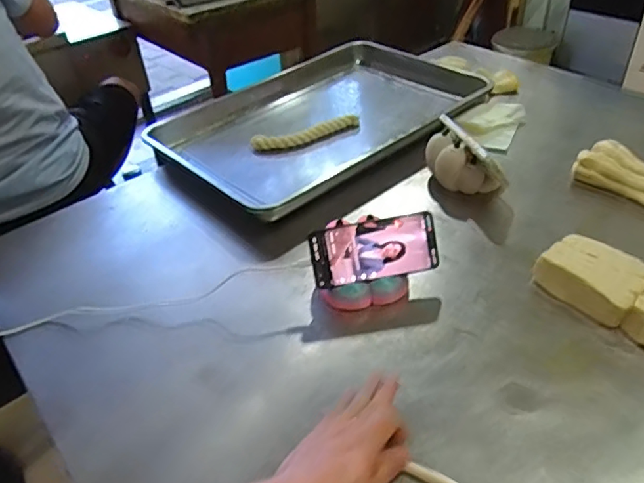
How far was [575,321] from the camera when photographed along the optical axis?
63.4 centimetres

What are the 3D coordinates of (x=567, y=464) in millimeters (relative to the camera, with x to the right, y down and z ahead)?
(233, 212, 500)

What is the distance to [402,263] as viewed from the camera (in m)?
0.676

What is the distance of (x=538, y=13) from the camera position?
2.390 meters

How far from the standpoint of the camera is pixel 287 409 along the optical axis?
1.931ft

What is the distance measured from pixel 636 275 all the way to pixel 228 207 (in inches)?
22.67

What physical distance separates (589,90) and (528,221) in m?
1.651

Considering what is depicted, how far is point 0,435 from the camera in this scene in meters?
1.295

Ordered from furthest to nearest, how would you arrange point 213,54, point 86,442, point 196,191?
point 213,54
point 196,191
point 86,442

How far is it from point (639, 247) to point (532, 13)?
204.5cm

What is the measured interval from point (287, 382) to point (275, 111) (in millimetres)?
686

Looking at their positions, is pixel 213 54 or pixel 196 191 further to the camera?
pixel 213 54

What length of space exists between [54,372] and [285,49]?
1.149m

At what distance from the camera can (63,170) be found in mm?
1164

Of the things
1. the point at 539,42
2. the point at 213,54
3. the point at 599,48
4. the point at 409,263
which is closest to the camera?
the point at 409,263

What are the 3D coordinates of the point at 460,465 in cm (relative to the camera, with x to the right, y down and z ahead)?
(13.2, 21.4, 50.2)

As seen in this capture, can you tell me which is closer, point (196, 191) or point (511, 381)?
point (511, 381)

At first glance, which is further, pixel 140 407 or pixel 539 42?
pixel 539 42

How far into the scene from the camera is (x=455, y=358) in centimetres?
60.7

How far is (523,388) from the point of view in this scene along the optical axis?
56.8 cm

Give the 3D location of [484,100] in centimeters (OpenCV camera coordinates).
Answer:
(32.8, -28.5, 105.8)

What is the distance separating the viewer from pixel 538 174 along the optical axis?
2.944ft

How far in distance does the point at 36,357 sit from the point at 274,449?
329mm
